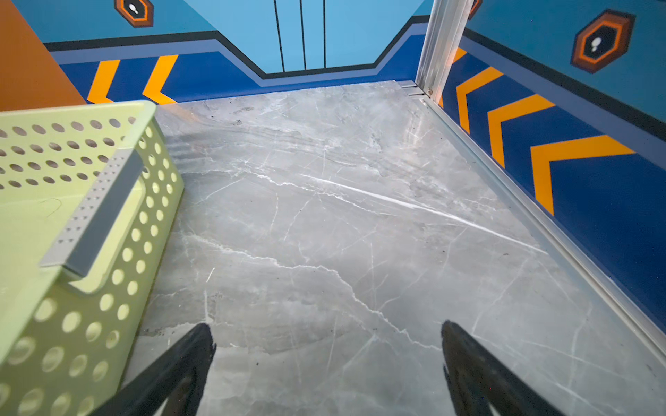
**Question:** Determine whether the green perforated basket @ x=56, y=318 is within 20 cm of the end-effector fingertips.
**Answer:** yes

